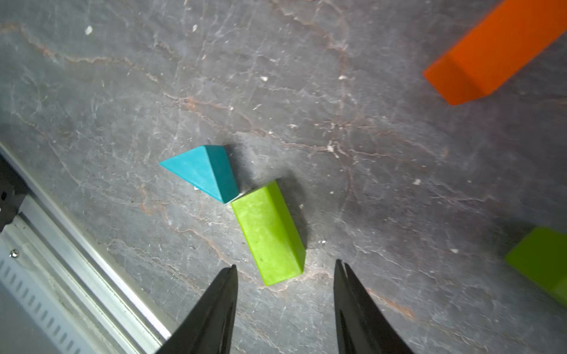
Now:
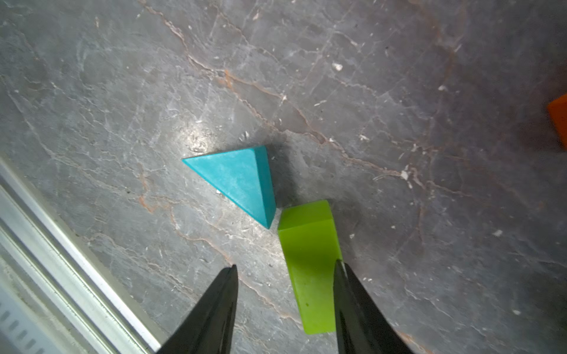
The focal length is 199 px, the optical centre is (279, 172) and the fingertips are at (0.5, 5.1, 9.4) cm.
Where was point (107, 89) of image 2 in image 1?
[112, 127]
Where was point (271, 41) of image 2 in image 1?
[216, 71]
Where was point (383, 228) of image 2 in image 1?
[324, 195]
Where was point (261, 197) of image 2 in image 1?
[214, 179]
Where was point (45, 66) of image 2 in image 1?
[72, 120]
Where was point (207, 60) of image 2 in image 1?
[176, 93]
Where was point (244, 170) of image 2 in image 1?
[200, 161]
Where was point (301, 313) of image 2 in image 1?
[260, 269]
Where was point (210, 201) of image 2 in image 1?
[190, 197]
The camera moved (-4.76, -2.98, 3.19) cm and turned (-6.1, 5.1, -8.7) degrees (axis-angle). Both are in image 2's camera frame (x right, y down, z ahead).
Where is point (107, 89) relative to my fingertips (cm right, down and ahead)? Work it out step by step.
In image 1: (112, 127)
Lens distortion: small
Without the rotation = (112, 127) rotated by (6.1, -5.1, 8.7) degrees = (84, 69)
Shift in x = 84 − 107 = -23 px
Pixels from centre = 84 − 279 = -195 px
Depth = (focal length × move right − pixels from centre × move ahead) / shift = (199 × (-4.76) − (-195) × 3.19) / (-23) = (-947.24 − (-622.05)) / (-23) = -325.19 / (-23) = 14.1 cm
Right of the camera ≈ -12.2 cm
Down from the camera ≈ -5.5 cm
Offset = (right, down, depth) − fingertips = (-12.2, -5.5, 14.1) − (0.5, 5.1, 9.4) = (-12.7, -10.6, 4.7) cm
If I closed now, would that point be between the fingertips? no
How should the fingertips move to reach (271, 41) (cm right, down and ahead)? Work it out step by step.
In image 1: (216, 71)
Lens distortion: small
Without the rotation = (216, 71) rotated by (6.1, -5.1, 8.7) degrees = (211, 28)
Shift in x = 211 − 271 = -60 px
Pixels from centre = 211 − 279 = -68 px
Depth = (focal length × move right − pixels from centre × move ahead) / shift = (199 × (-4.76) − (-68) × 3.19) / (-60) = (-947.24 − (-216.92)) / (-60) = -730.32 / (-60) = 12.2 cm
Right of the camera ≈ -0.5 cm
Down from the camera ≈ -7.5 cm
Offset = (right, down, depth) − fingertips = (-0.5, -7.5, 12.2) − (0.5, 5.1, 9.4) = (-1.0, -12.6, 2.8) cm
If I closed now, would that point be between the fingertips? no
